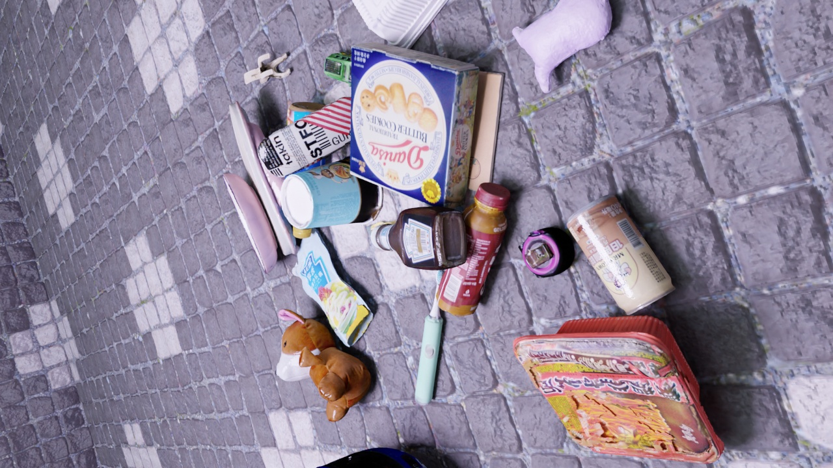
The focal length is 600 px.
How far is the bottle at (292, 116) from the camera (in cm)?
95.4
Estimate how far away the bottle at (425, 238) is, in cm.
78.0
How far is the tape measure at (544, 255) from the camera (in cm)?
68.8
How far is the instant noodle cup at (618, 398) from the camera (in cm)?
61.3
